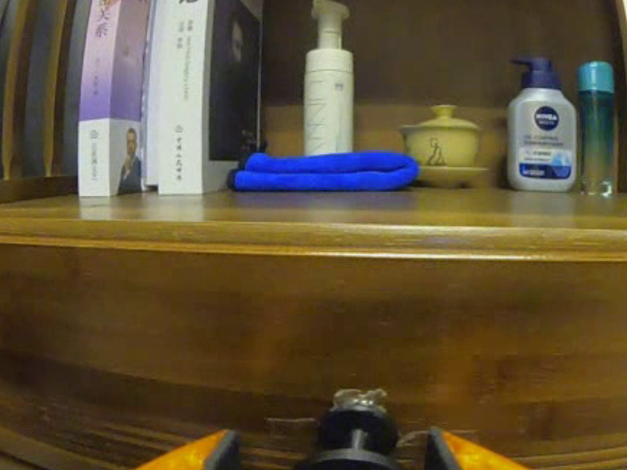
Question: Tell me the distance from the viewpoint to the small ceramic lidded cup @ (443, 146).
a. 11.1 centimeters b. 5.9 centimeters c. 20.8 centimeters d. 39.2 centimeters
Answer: d

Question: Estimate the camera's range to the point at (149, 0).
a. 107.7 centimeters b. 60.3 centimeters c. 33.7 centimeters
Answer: c

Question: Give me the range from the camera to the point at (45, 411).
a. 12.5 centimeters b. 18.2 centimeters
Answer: b

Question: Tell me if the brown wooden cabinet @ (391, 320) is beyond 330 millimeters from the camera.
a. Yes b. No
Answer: b

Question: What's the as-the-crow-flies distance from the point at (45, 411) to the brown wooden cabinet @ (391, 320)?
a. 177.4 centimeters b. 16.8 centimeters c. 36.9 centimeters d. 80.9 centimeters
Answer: b

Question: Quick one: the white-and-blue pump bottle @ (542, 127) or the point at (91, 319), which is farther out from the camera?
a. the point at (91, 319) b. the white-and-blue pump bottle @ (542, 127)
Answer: b

